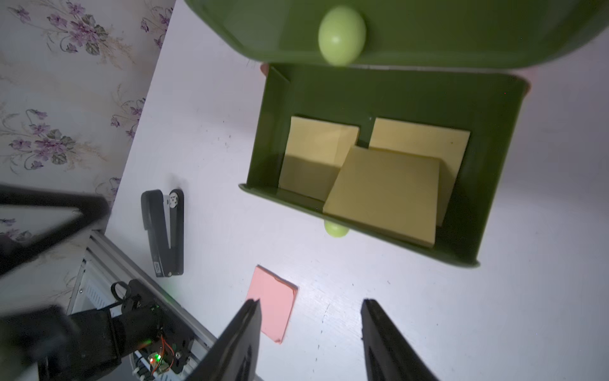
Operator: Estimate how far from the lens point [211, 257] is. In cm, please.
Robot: 37.0 cm
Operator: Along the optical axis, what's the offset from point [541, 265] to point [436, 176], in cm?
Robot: -3.6 cm
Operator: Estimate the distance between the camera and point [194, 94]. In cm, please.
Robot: 42.9 cm
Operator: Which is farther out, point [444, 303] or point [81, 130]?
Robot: point [81, 130]
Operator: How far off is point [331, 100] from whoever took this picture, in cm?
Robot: 22.3 cm
